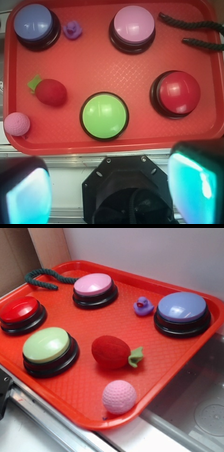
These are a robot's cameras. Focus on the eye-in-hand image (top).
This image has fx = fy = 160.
**Before I do anything, I need to know how wide the pink button at (133, 26) is. (Unit: inches) Digits only.**
3.0

**would the red button at (176, 92) be more than 2 in across**
yep

**How wide is the ball at (16, 123), for grasping purposes, in inches? Digits only.**
1.6

**Would the duck at (72, 30) make it through a 0.9 in-wide passage?**
nope

**What depth does the camera see the pink button at (133, 26) at, in inches? Digits only.**
11.2

**how far away is the strawberry at (51, 91) from the camera in this shot
(Unit: inches) Digits only.**
10.6

